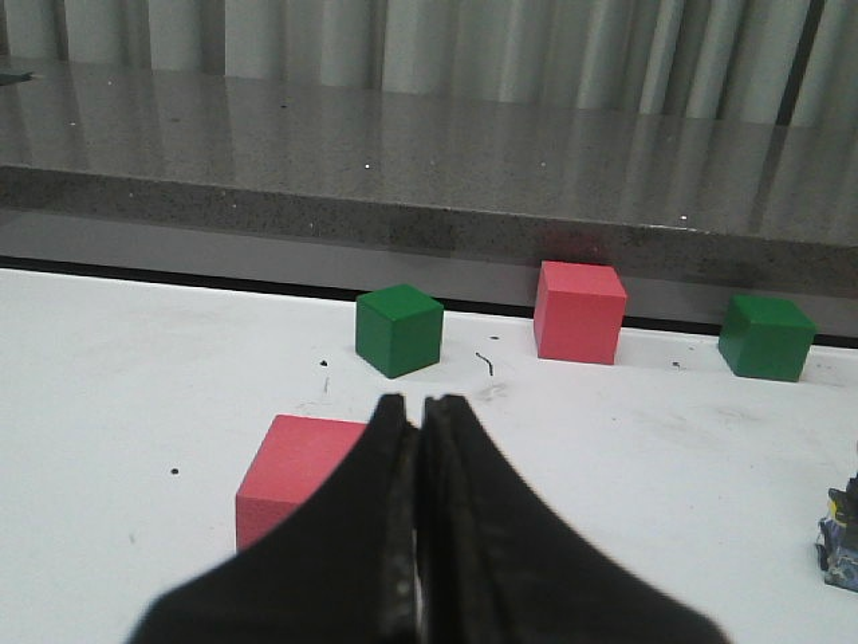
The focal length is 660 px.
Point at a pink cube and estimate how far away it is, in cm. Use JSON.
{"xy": [582, 298], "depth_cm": 49.6}
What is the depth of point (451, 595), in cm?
7.9
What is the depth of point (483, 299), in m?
0.585
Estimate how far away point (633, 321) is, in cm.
58.3
